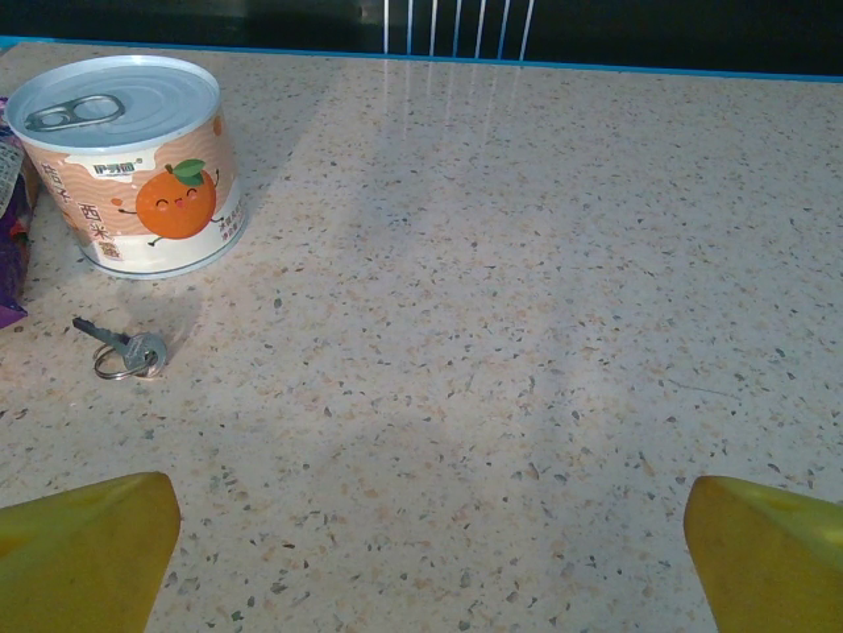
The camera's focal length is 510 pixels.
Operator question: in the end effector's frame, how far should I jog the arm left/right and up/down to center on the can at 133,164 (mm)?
106 mm left, 39 mm up

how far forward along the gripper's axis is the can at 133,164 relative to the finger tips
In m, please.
roughly 0.116 m

